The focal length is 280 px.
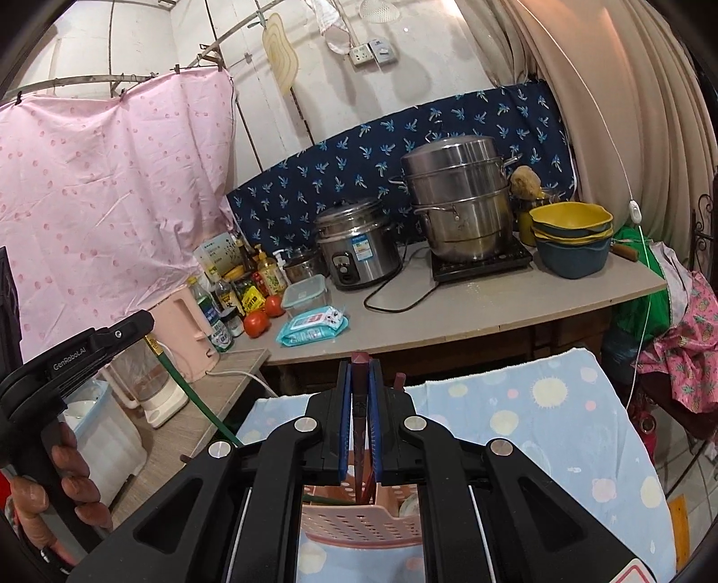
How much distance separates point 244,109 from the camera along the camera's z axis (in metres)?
1.002

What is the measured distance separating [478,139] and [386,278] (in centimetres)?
51.0

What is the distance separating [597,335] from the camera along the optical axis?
581 millimetres

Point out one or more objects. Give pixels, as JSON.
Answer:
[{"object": "maroon chopstick", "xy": [359, 431]}]

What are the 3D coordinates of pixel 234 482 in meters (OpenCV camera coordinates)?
(-0.035, 0.050, 0.059)

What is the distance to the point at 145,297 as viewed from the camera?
71.4cm

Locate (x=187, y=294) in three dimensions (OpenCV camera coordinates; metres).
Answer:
(-0.442, -0.018, 0.609)

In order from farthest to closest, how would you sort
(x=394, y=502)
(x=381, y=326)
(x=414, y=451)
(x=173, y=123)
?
(x=173, y=123), (x=381, y=326), (x=394, y=502), (x=414, y=451)

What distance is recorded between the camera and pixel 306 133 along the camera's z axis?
1.031 m

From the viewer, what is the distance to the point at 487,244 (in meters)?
0.666

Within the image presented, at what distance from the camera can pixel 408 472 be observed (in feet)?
0.210

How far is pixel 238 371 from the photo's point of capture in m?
0.630

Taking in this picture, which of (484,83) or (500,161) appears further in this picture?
(484,83)

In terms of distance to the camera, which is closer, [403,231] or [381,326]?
[381,326]

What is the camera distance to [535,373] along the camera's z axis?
39.6 cm

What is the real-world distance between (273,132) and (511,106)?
998 millimetres

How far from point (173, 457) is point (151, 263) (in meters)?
0.646

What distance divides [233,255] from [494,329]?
109.2 centimetres
